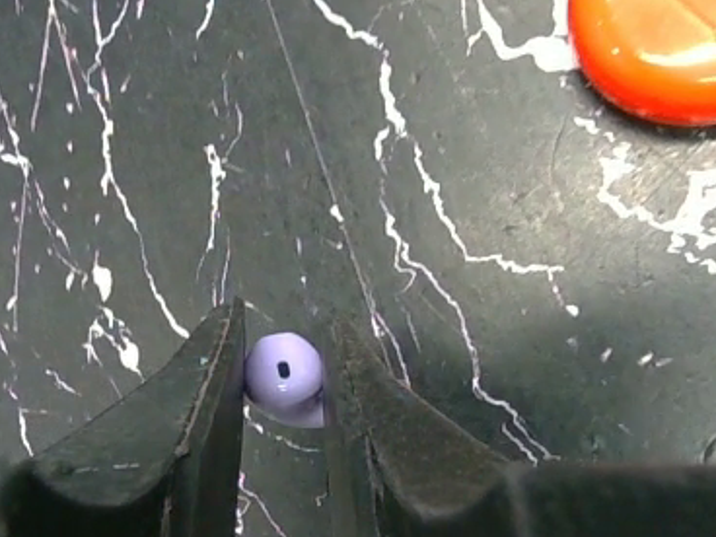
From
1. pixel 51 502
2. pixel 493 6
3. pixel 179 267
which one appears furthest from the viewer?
pixel 179 267

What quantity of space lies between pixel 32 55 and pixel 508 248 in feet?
0.49

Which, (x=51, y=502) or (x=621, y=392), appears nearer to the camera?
(x=51, y=502)

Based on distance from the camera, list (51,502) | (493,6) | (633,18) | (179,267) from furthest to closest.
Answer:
(179,267) → (493,6) → (633,18) → (51,502)

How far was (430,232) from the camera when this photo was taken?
0.18 meters

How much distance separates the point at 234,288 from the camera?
0.641ft

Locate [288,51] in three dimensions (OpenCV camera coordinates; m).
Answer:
(-0.018, -0.056, 0.193)

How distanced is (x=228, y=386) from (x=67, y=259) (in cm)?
12.3

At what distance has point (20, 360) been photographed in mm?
213

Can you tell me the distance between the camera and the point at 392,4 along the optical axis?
18.6cm

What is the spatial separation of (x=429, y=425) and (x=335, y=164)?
10.8 cm

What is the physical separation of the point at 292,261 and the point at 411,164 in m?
0.04

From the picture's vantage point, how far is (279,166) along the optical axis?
19.3 cm

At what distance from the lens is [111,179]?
20.7cm

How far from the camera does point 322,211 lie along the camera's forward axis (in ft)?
0.62

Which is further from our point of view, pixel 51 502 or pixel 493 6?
pixel 493 6

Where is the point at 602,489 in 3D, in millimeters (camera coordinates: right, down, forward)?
(11, 10, 35)

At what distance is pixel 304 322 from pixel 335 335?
6.3 centimetres

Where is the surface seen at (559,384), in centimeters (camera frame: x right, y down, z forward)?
(4.4, 2.5, 17.3)

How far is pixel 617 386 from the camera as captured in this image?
0.17m

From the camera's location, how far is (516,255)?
17.6cm

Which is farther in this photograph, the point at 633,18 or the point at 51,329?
the point at 51,329
